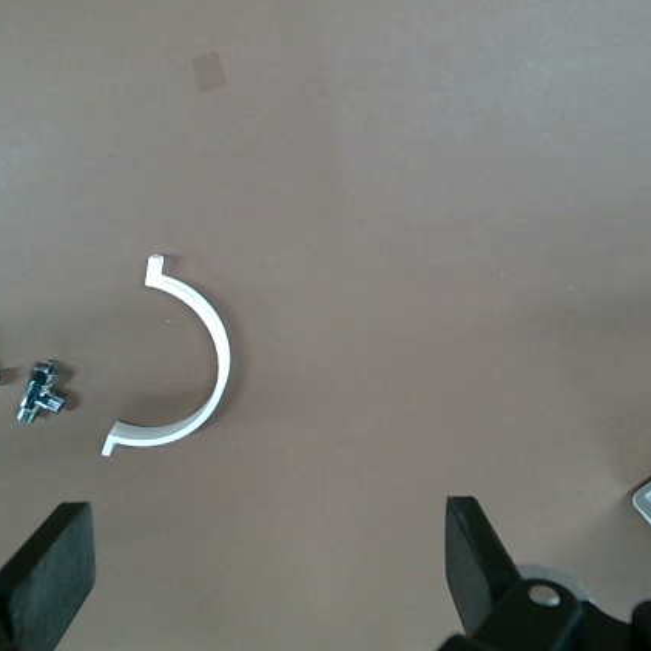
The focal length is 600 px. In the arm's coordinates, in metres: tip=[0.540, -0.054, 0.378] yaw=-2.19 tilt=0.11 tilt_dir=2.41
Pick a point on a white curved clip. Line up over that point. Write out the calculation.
White curved clip: pixel (224, 360)
Spot straight below the gripper: (304, 274)
Error right in the picture ≈ -0.073 m
Error up in the picture ≈ -0.074 m
Picture right, in the arm's axes = (cos(yaw), sin(yaw)) = (cos(-2.19), sin(-2.19)) = (-0.580, -0.814)
Picture up, in the arm's axes = (-sin(yaw), cos(yaw)) = (0.814, -0.580)
Move = error right × picture right + error up × picture up = -0.073 × (-0.580, -0.814) + (-0.074) × (0.814, -0.580) = (-0.018, 0.102) m
Target = tip + move = (0.540, -0.054) + (-0.018, 0.102) = (0.522, 0.048) m
Length of the move = √((-0.018)² + 0.102²) = 0.104 m
Lined up to begin with (within 0.02 m)? 0.104 ≥ 0.02, so no
